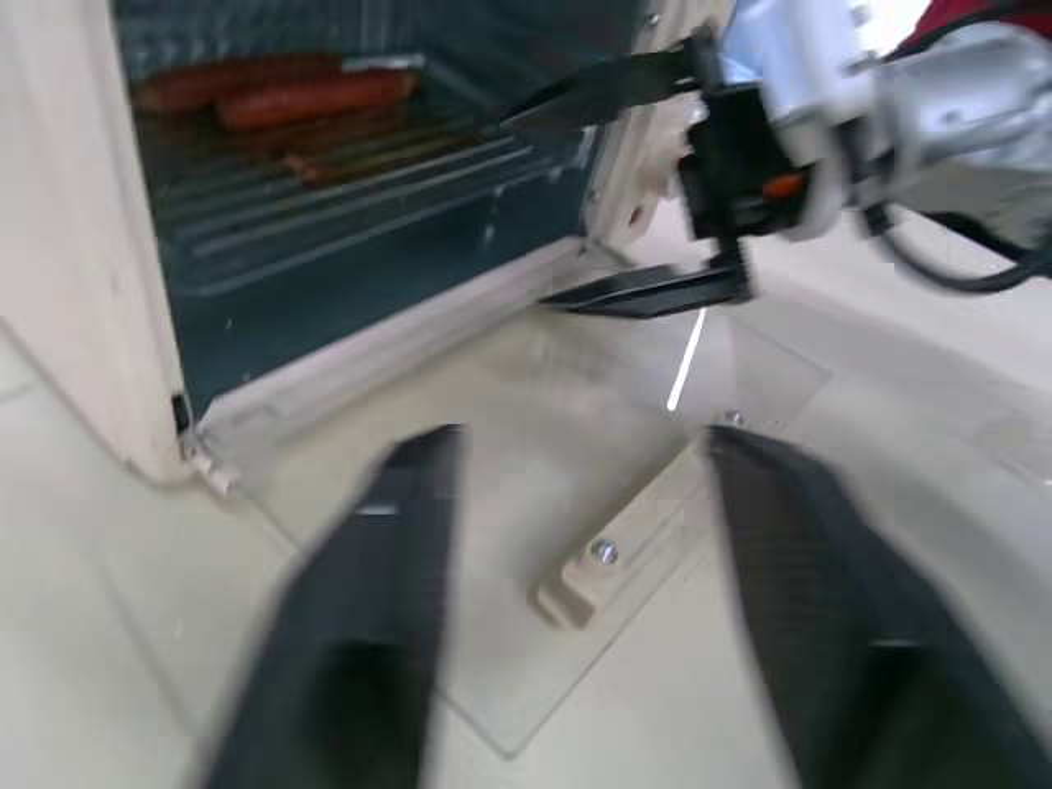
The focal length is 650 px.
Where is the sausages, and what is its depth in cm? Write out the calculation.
Pixel: (272, 97)
Endpoints: (312, 77), (320, 118)
Size in pixels = √((320 - 312)² + (118 - 77)²) = 42 px
Real size ≈ 2.1 cm
Depth = focal length · real size / size in pixels = 650 · 2.1 / 42 = 32.5 cm
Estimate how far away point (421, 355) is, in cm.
29.9
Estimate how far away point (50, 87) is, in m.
0.14
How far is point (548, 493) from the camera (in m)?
0.27
